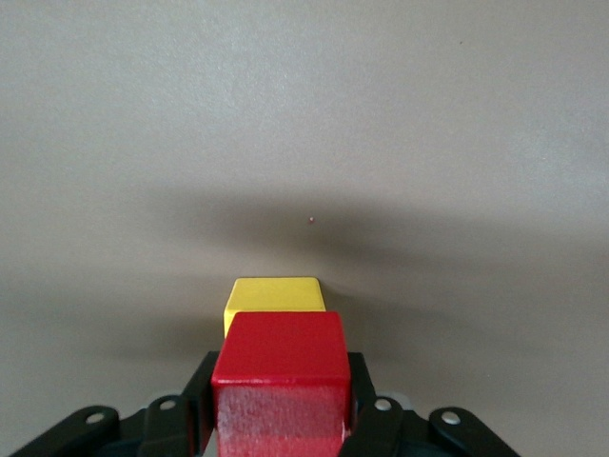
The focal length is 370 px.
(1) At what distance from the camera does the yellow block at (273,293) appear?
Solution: 0.200 m.
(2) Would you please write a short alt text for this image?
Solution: A red block and a yellow block between black gripper parts above a plain grey surface.
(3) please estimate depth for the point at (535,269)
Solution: 0.234 m.
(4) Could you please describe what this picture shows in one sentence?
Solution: A close view from above shows a red block in front of a yellow one, with black jointed parts on either side and soft shadows on a plain greyish surface.
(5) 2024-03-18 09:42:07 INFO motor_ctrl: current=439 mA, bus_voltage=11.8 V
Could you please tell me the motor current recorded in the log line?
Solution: 439 mA
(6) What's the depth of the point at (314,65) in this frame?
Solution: 0.198 m.
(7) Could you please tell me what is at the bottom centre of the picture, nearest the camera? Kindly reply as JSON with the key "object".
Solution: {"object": "red block"}
